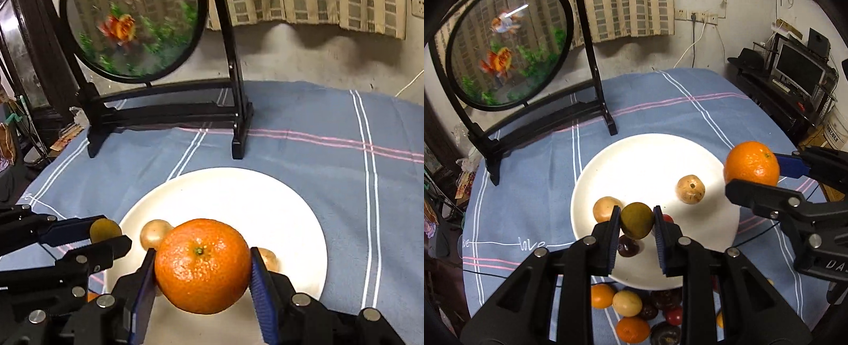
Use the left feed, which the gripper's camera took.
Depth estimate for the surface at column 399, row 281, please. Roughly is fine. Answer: 19 centimetres
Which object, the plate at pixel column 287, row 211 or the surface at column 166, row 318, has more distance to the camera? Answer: the plate at pixel column 287, row 211
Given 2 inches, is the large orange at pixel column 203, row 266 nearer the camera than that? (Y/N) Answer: N
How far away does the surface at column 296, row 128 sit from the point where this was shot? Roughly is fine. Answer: 41 centimetres
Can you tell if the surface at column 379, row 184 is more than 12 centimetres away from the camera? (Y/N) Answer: Y
